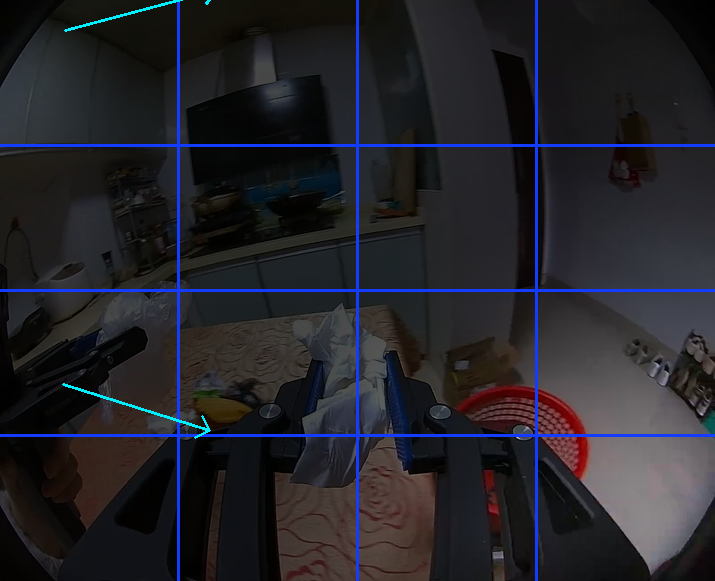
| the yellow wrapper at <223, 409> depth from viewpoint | 27.9 centimetres |
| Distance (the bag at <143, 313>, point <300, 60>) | 183.3 centimetres |
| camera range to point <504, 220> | 92.8 centimetres |
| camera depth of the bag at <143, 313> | 15.6 centimetres |
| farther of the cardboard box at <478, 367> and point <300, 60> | point <300, 60> |
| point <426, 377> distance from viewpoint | 133.0 centimetres |
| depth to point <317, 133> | 137.0 centimetres |
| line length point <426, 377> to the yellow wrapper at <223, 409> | 120.7 centimetres |
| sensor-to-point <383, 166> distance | 151.9 centimetres |
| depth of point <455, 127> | 78.5 centimetres |
